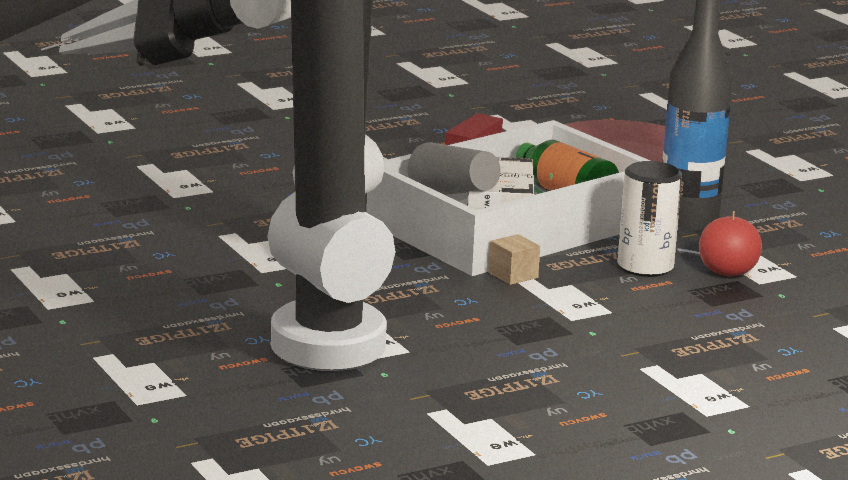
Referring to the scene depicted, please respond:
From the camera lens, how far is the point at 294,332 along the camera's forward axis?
237.1cm

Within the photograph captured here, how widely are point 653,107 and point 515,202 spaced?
2.074ft

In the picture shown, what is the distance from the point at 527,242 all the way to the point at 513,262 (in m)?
0.036

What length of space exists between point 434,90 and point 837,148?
22.65 inches

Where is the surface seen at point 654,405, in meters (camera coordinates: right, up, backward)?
(0.236, -0.169, -2.325)

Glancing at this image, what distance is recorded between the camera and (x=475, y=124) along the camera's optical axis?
2934mm

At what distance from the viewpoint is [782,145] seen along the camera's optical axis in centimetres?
308.3

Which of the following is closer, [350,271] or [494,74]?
[350,271]

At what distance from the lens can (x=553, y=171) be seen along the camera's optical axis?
277.4 centimetres

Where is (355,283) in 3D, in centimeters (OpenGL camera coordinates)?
(-7.1, -4.5, -234.8)

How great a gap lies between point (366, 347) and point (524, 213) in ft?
1.155

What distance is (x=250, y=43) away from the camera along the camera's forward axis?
3.412m

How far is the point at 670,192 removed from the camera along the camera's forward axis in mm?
2600

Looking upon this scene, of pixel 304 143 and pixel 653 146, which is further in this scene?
pixel 653 146

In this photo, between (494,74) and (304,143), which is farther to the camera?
(494,74)

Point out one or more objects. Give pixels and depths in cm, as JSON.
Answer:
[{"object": "cup", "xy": [453, 168], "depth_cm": 267.3}, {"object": "bottle", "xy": [563, 164], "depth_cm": 276.5}]

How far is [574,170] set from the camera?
2749mm

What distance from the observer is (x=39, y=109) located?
3.096 metres
